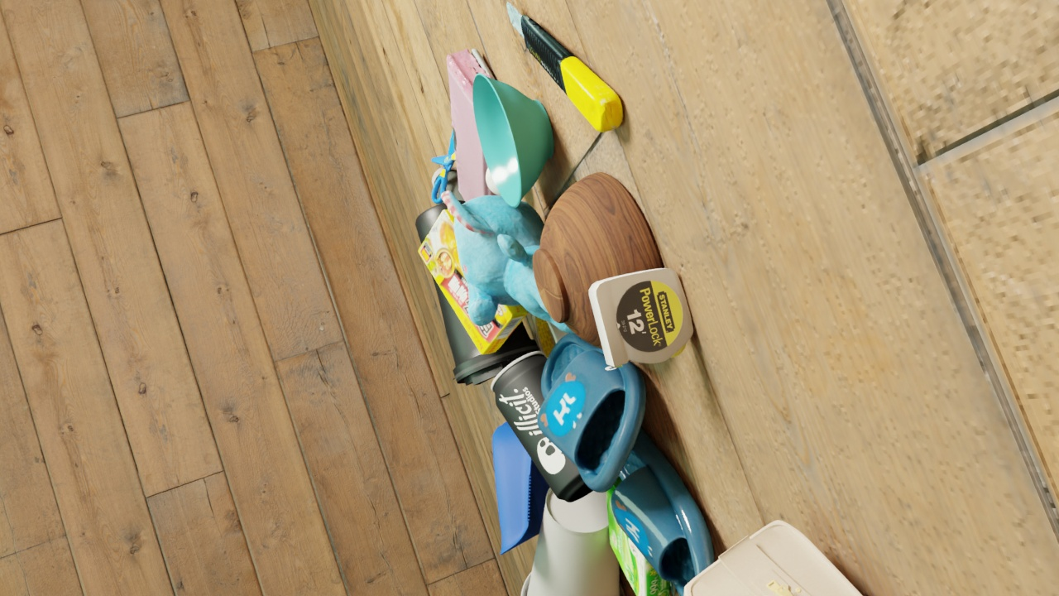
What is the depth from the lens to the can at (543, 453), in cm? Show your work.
Edges: (521, 355), (571, 502)
Physical size parallel to the image plane ≈ 16.3 cm
Apparent size = √((571 − 521)² + (502 − 355)²) = 155 px
Focal length ≈ 760 px
Distance from the camera = focal length × physical size / apparent size = 760 × 16.3 / 155 = 79.9 cm
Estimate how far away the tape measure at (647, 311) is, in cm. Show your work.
Edges: (631, 272), (653, 364)
Physical size parallel to the image plane ≈ 6.4 cm
Apparent size = √((653 − 631)² + (364 − 272)²) = 95 px
Distance from the camera = focal length × physical size / apparent size = 760 × 6.4 / 95 = 51.2 cm
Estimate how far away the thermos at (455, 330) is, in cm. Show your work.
Edges: (415, 219), (510, 362)
Physical size parallel to the image plane ≈ 20.8 cm
Apparent size = √((510 − 415)² + (362 − 219)²) = 172 px
Distance from the camera = focal length × physical size / apparent size = 760 × 20.8 / 172 = 91.9 cm
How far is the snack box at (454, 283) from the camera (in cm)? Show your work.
Edges: (426, 233), (507, 338)
Physical size parallel to the image plane ≈ 14.7 cm
Apparent size = √((507 − 426)² + (338 − 233)²) = 133 px
Distance from the camera = focal length × physical size / apparent size = 760 × 14.7 / 133 = 84.0 cm
